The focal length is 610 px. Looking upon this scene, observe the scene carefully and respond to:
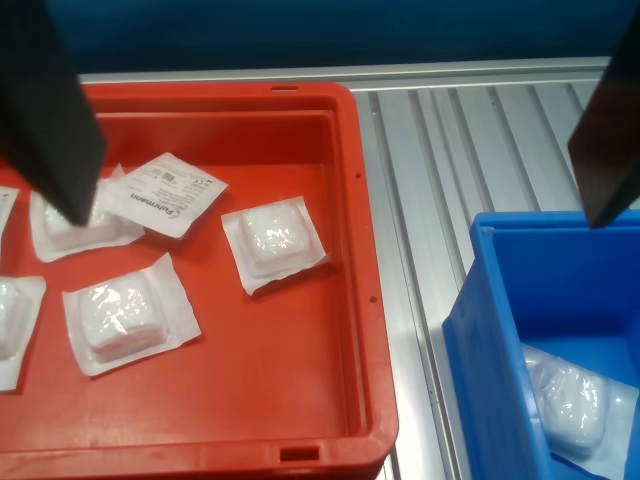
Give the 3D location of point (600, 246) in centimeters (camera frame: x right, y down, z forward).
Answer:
(17.7, 0.8, 38.8)

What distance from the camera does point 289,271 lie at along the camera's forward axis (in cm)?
46.9

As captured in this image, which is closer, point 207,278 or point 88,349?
point 88,349

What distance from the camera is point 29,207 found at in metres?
0.503

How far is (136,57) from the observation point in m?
0.676

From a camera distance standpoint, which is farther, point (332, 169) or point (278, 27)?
point (278, 27)

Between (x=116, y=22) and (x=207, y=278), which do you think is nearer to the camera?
(x=207, y=278)

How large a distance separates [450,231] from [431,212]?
0.95 inches

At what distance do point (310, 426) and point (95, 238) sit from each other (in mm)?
222

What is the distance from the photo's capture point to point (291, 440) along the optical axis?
1.101ft

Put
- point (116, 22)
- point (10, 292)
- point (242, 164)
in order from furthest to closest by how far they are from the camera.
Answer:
point (116, 22), point (242, 164), point (10, 292)

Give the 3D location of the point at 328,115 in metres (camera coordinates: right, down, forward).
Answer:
(0.007, -0.096, 0.497)

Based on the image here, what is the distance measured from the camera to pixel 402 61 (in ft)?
2.349

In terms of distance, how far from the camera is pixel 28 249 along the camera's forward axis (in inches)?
19.02

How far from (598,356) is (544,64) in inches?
12.72

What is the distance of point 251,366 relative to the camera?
439 millimetres

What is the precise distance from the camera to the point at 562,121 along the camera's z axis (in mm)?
596

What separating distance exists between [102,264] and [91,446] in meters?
0.139

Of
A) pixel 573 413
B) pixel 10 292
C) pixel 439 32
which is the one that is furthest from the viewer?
pixel 439 32

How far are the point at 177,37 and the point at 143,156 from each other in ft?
0.664

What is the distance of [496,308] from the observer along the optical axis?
34.2cm

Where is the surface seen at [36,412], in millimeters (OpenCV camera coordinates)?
(-191, 121, 414)

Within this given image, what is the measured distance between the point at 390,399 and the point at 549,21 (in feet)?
1.752
